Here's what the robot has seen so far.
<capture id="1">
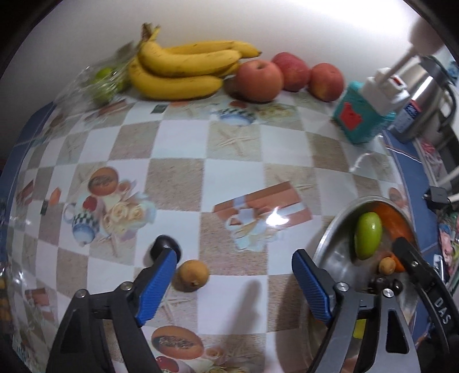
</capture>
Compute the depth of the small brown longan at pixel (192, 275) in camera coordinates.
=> 132 millimeters
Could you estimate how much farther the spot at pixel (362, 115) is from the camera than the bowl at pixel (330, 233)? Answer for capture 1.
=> 43 millimeters
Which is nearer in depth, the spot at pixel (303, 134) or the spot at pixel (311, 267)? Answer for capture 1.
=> The spot at pixel (311, 267)
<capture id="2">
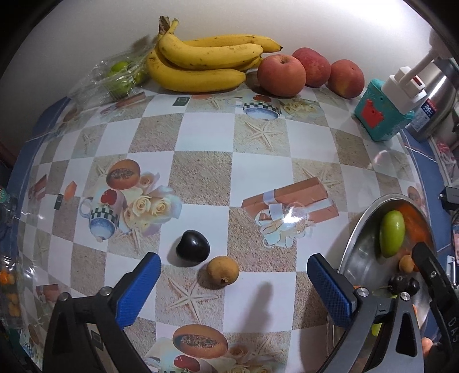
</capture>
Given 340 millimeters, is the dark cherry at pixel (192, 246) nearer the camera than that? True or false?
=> True
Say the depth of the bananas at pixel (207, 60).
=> 182 millimeters
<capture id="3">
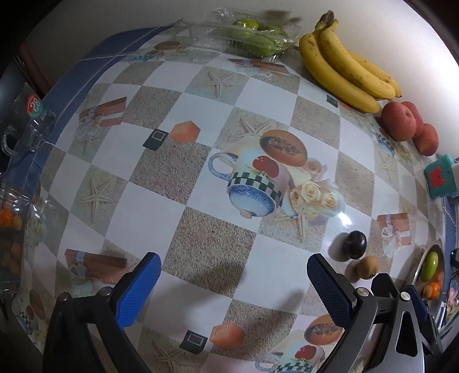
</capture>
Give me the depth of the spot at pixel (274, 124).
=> 177 millimeters
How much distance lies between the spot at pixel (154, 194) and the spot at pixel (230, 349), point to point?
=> 163 millimeters
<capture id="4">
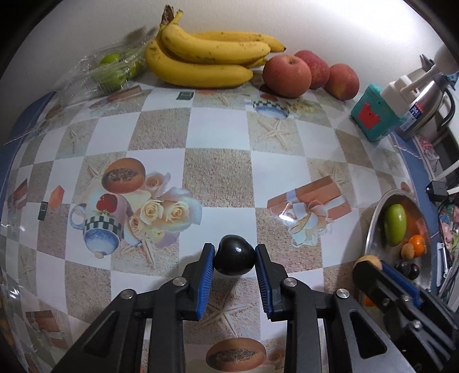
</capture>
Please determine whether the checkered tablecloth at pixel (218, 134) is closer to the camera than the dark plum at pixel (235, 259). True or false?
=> False
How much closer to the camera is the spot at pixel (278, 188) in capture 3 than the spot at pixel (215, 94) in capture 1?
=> 81 millimeters
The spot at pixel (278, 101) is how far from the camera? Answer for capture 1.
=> 246 millimeters
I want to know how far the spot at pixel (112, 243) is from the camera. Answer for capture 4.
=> 130 millimeters
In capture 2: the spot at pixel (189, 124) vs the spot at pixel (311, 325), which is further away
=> The spot at pixel (189, 124)
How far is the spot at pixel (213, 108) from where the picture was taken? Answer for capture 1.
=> 224 millimeters
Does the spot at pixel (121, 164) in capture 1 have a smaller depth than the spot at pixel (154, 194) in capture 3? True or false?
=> False
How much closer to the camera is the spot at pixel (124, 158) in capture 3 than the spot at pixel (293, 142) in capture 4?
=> 35 millimeters
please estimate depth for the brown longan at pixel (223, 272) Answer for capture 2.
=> 130 millimeters
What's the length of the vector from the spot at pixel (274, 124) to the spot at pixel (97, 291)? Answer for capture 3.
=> 259 millimeters
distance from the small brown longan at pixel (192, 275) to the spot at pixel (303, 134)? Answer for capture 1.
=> 224 millimeters
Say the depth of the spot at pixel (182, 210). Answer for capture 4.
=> 149 millimeters
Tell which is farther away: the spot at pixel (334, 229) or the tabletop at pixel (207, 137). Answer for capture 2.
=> The tabletop at pixel (207, 137)
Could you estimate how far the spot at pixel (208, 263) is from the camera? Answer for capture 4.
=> 97 millimeters
